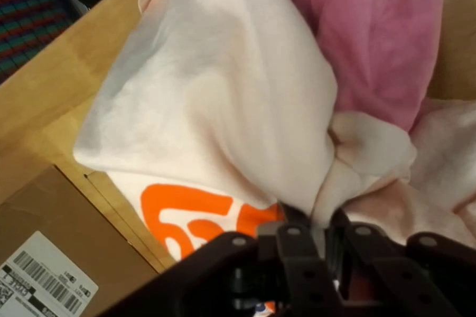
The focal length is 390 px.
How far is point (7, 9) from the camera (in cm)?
107.7
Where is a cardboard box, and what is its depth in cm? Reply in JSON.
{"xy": [47, 209], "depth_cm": 47.9}
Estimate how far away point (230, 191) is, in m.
0.16
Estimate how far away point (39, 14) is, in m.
1.16
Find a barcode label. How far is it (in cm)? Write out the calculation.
Location: (38, 272)
Opposite edges: (18, 255), (78, 308)
Span in the image = √((78 - 18)² + (308 - 255)²) = 80 px
True span ≈ 9.1 cm
Depth = focal length × true span / span in the image = 390 × 9.1 / 80 = 44.4 cm
